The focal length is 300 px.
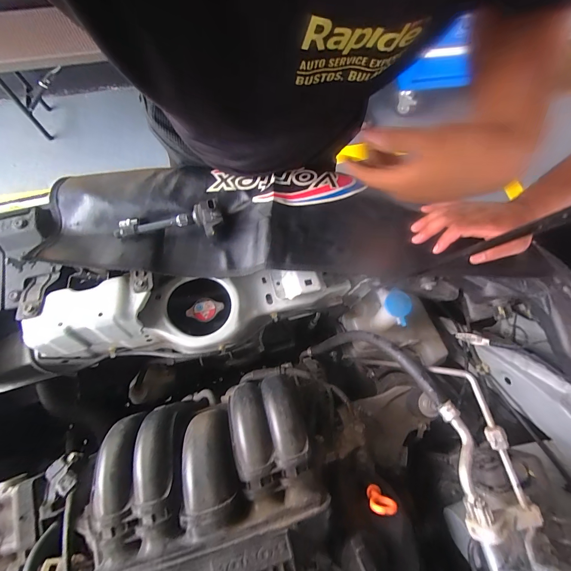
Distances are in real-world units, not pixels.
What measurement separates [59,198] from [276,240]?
369mm

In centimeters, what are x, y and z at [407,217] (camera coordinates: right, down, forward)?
(19.8, -11.0, 48.0)

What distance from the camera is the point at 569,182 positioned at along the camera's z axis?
0.42 meters

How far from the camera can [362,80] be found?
9.94 inches

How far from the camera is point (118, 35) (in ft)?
0.67

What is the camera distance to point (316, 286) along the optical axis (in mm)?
485

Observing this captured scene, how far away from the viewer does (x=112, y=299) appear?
0.44m

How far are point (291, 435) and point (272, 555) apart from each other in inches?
4.50

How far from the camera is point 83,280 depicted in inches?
18.91

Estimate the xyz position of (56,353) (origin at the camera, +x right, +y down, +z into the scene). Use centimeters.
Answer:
(-35.1, 10.5, 45.3)

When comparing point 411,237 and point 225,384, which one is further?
point 225,384

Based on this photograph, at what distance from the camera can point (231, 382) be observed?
107.1 centimetres

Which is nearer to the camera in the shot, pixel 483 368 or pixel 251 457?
pixel 251 457

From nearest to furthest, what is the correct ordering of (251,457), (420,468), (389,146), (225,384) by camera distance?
(389,146)
(251,457)
(420,468)
(225,384)

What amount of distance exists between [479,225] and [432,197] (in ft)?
0.66

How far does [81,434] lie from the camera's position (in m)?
0.56

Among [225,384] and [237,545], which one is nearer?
[237,545]

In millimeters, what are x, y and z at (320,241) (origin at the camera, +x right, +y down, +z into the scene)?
(56, -71, 475)

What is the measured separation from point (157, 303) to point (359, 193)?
1.249 ft

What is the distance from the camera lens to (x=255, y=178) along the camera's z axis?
0.52m

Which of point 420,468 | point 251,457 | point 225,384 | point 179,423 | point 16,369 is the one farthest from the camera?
point 225,384

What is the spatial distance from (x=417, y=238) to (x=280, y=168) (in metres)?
0.26

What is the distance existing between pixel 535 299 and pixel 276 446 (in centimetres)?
44.2
